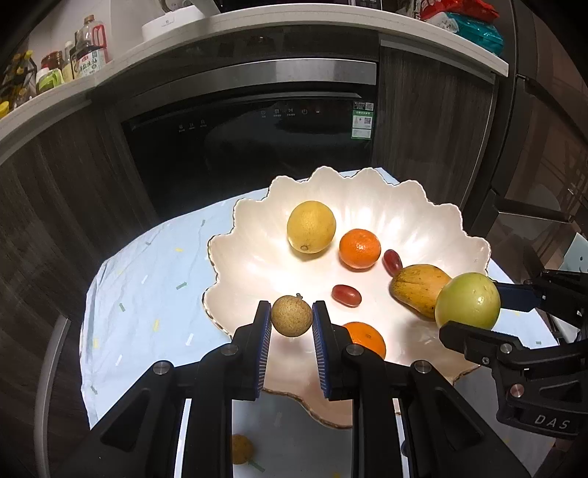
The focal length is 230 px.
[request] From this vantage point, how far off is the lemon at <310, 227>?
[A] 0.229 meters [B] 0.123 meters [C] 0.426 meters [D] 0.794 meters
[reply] A
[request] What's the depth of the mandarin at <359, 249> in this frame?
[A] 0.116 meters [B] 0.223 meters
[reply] B
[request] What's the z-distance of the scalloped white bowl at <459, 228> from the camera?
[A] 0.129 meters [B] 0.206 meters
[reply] B
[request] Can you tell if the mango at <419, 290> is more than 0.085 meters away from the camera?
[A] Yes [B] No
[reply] A
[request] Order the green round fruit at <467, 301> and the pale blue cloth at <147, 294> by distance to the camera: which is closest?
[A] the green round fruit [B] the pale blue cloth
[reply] A
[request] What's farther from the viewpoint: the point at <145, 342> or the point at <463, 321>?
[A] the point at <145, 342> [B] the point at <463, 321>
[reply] A
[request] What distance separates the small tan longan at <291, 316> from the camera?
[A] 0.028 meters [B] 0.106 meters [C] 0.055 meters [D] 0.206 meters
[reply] B
